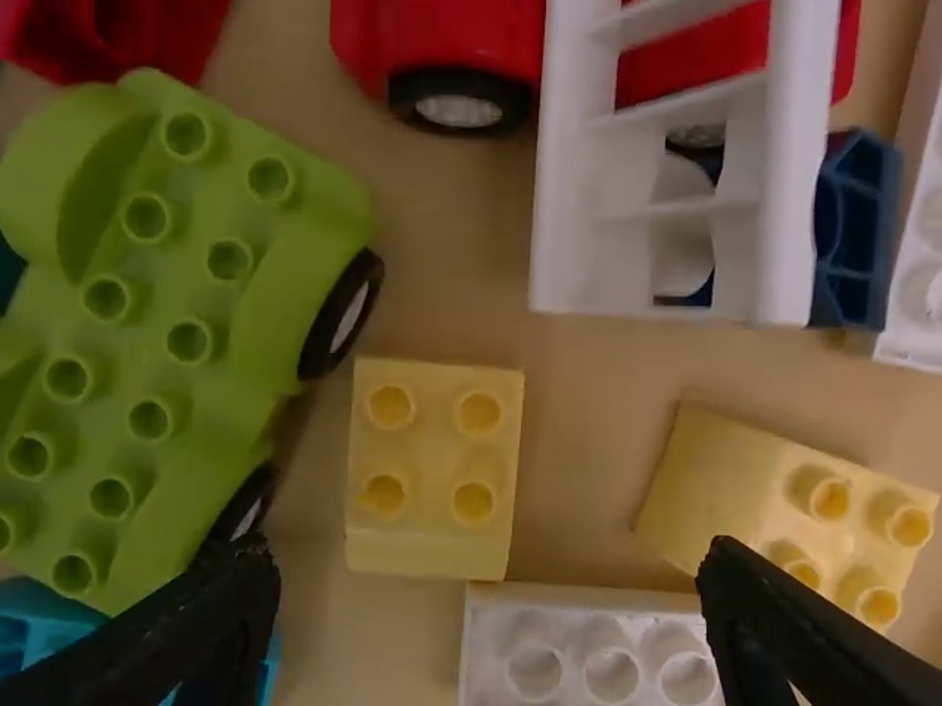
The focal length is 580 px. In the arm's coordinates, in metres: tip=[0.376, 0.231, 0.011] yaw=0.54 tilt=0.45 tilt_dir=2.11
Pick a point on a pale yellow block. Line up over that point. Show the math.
Pale yellow block: pixel (434, 469)
Spot straight below the gripper: (486, 539)
Gap right in the picture ≈ -0.009 m
Gap up in the picture ≈ 0.014 m
Picture right, in the arm's axes = (cos(yaw), sin(yaw)) = (cos(0.54), sin(0.54)) = (0.858, 0.514)
Picture up, in the arm's axes = (-sin(yaw), cos(yaw)) = (-0.514, 0.858)
Move = gap right × picture right + gap up × picture up = -0.009 × (0.858, 0.514) + 0.014 × (-0.514, 0.858) = (-0.015, 0.007) m
Target = tip + move = (0.376, 0.231) + (-0.015, 0.007) = (0.361, 0.238) m
Distance to move = √((-0.015)² + 0.007²) = 0.017 m
Lined up already (within 0.02 m)? 0.017 < 0.02, so yes
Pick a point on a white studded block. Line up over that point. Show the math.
White studded block: pixel (589, 656)
Spot straight below the gripper: (486, 539)
Gap right in the picture ≈ 0.021 m
Gap up in the picture ≈ -0.028 m
Picture right, in the arm's axes = (cos(yaw), sin(yaw)) = (cos(0.54), sin(0.54)) = (0.858, 0.514)
Picture up, in the arm's axes = (-sin(yaw), cos(yaw)) = (-0.514, 0.858)
Move = gap right × picture right + gap up × picture up = 0.021 × (0.858, 0.514) + (-0.028) × (-0.514, 0.858) = (0.032, -0.013) m
Target = tip + move = (0.376, 0.231) + (0.032, -0.013) = (0.408, 0.218) m
Distance to move = √(0.032² + (-0.013)²) = 0.035 m
Lined up already (within 0.02 m)? 0.035 ≥ 0.02, so no
